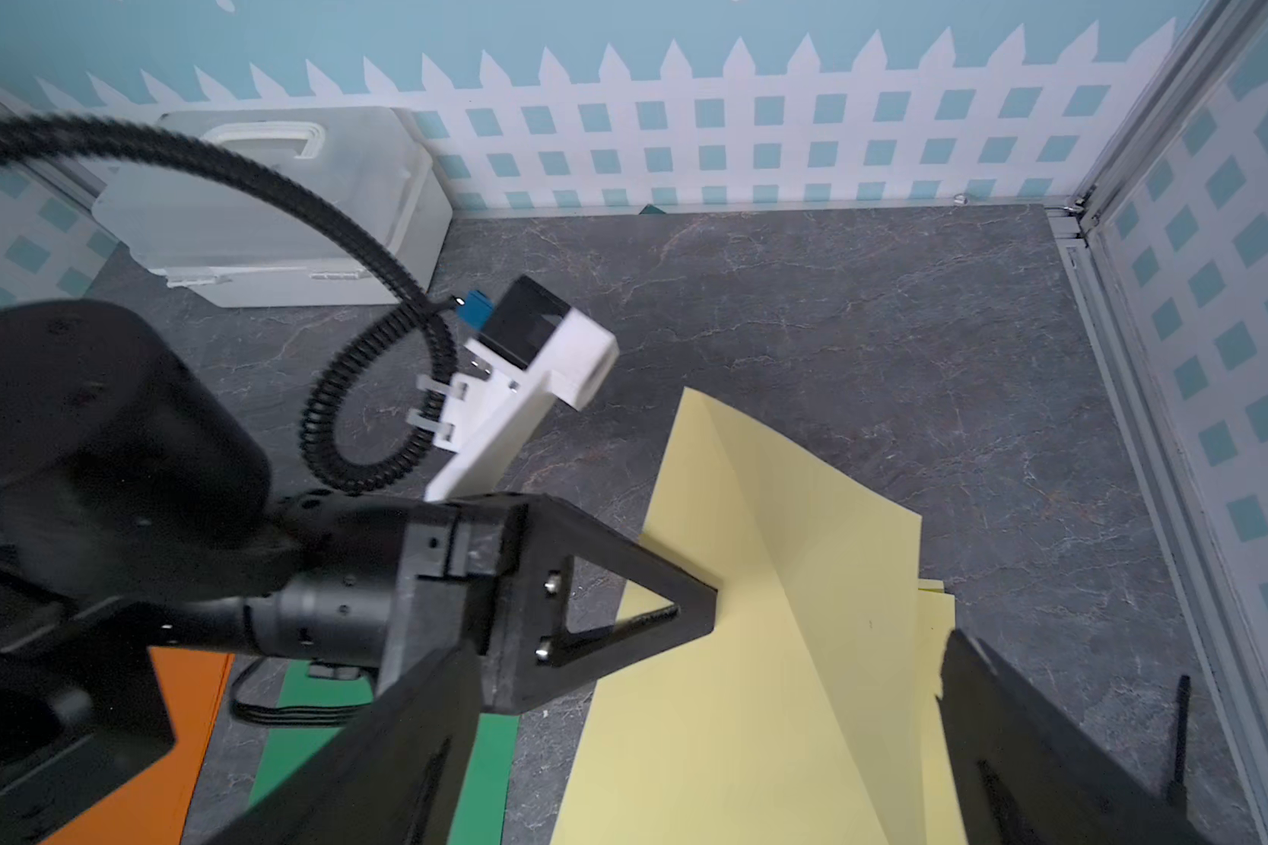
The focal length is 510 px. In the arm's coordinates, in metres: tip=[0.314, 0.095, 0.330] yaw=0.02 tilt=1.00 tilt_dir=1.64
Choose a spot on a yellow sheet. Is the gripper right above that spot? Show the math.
Yellow sheet: pixel (754, 756)
Going straight down, the gripper lands at: (724, 706)
Gap right in the image ≈ 0.011 m
Gap up in the image ≈ -0.015 m
Image right, in the arm's axes = (cos(yaw), sin(yaw)) = (cos(0.02), sin(0.02)) = (1.000, 0.020)
Image up, in the arm's axes = (-sin(yaw), cos(yaw)) = (-0.020, 1.000)
Move = gap right × image right + gap up × image up = 0.011 × (1.000, 0.020) + (-0.015) × (-0.020, 1.000) = (0.011, -0.015) m
New position = tip + move = (0.314, 0.095) + (0.011, -0.015) = (0.325, 0.080) m
Length of the move = √(0.011² + (-0.015)²) = 0.019 m
Lined up (within 0.02 m)? 0.019 < 0.02, so yes
